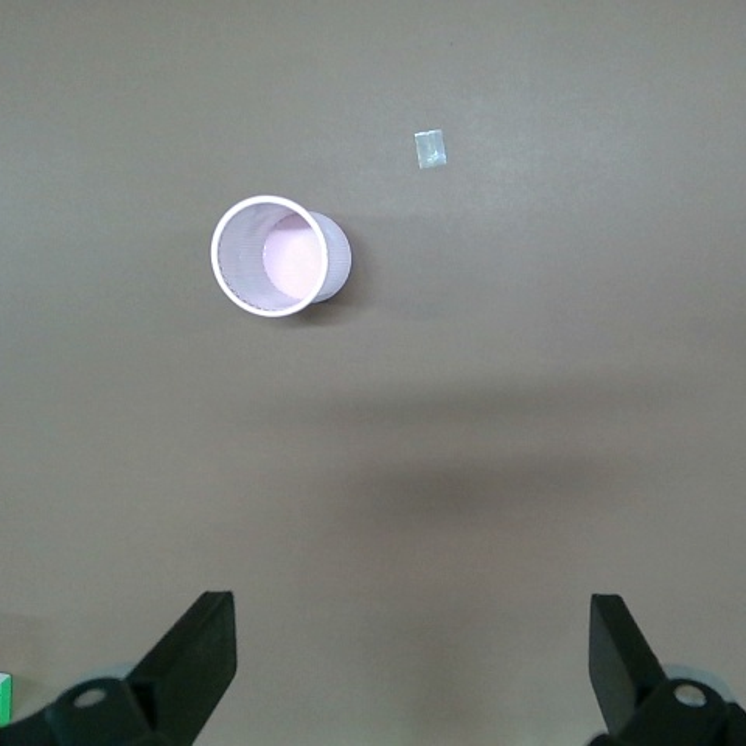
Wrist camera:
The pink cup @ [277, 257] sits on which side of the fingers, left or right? left
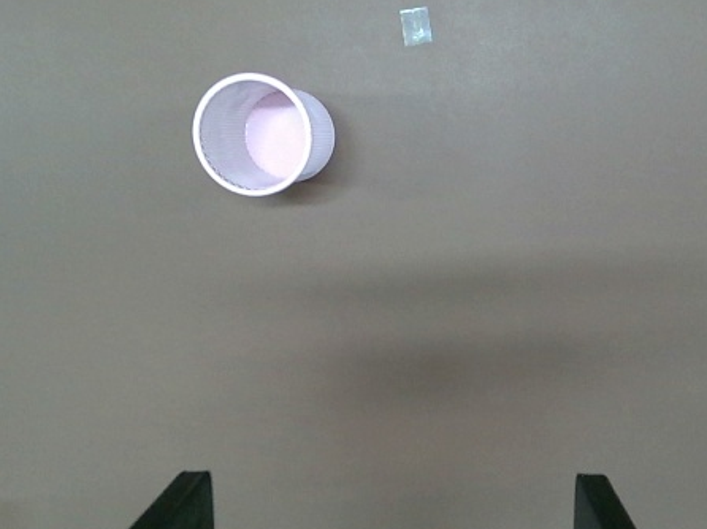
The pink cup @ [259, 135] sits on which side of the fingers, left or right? left
